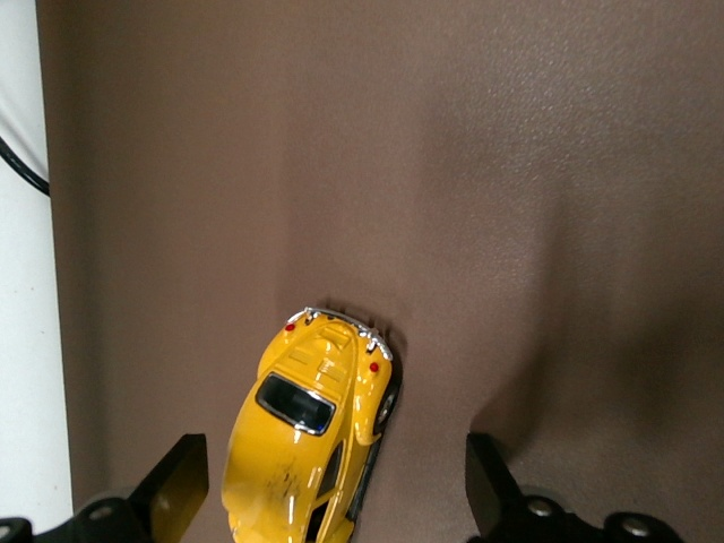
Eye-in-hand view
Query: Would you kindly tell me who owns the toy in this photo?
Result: Sorry, I can't tell from a photo.
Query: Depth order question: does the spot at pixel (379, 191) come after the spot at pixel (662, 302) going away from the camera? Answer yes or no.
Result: yes
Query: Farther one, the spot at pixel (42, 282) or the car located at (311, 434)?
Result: the spot at pixel (42, 282)
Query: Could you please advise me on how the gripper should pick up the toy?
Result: Please line the fingers up with its two long sides and close them gently, so that the paint isn't scratched further.
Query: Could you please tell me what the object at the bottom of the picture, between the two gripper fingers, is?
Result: It is a yellow toy car with a rounded body.
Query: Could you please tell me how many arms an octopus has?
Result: An octopus has eight arms.
